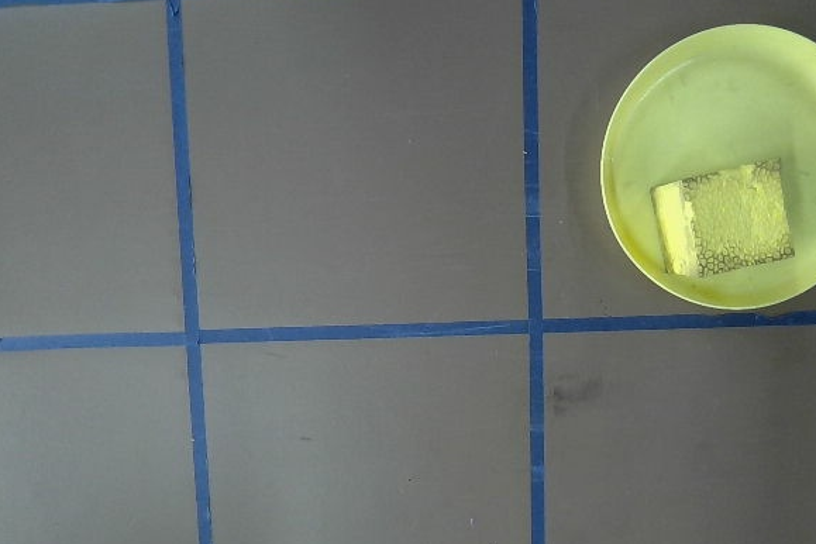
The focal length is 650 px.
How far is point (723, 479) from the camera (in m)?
0.466
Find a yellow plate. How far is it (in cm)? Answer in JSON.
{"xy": [734, 95], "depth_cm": 43.6}
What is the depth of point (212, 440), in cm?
46.8
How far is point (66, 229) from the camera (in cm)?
45.4
